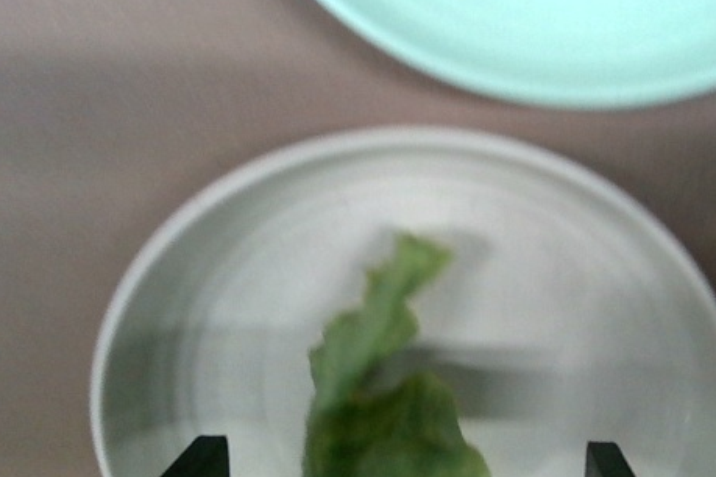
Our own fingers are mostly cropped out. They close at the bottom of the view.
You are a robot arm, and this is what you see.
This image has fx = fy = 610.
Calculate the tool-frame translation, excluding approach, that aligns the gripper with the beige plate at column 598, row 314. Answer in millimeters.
Move 57 mm right and 38 mm up.
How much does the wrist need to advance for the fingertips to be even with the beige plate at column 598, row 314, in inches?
Close to 1.0 in.
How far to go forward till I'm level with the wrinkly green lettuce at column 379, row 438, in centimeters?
0.7 cm or so.
